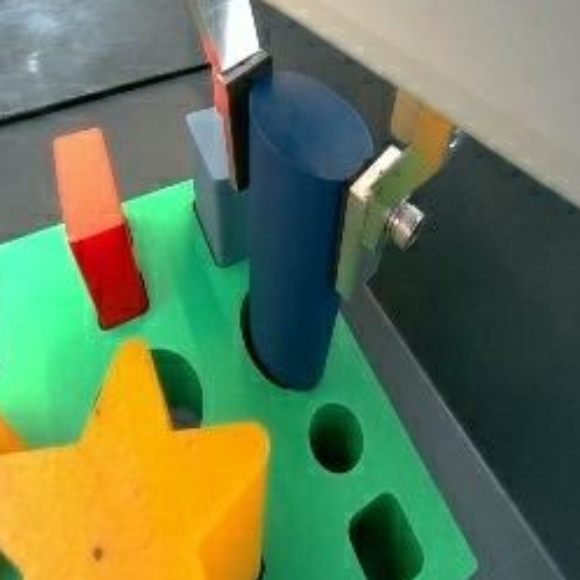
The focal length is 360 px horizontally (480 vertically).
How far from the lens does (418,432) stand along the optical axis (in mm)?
234

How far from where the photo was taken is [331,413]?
190 mm

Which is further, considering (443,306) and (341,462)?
(443,306)

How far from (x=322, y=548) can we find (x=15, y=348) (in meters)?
0.170

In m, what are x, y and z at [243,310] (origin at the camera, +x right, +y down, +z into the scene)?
(-0.027, 0.009, 0.212)

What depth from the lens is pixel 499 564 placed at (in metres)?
0.201

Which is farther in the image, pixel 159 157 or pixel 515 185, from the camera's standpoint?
pixel 159 157

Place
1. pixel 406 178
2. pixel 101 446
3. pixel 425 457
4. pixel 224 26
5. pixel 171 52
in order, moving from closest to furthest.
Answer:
pixel 101 446, pixel 406 178, pixel 224 26, pixel 425 457, pixel 171 52

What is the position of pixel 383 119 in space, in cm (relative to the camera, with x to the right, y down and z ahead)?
(6.5, -8.9, 25.4)

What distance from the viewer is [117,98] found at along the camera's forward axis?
38.7cm

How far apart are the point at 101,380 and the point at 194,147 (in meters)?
0.106

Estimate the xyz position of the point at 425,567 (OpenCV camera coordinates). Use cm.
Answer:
(5.6, 8.7, 15.2)

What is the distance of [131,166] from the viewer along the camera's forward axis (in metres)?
0.335

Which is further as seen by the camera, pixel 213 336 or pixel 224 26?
pixel 213 336

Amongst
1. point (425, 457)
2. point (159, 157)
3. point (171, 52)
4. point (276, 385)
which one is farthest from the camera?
point (171, 52)

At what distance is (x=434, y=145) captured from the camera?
10.0 cm

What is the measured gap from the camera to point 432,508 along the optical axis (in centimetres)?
16.4

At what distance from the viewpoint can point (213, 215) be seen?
20.0 centimetres

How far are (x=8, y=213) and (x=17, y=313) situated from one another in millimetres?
145

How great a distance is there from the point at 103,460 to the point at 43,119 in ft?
1.296

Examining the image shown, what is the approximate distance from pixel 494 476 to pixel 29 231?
0.363 m

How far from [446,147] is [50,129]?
0.390m

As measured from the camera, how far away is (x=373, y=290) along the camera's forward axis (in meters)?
0.284
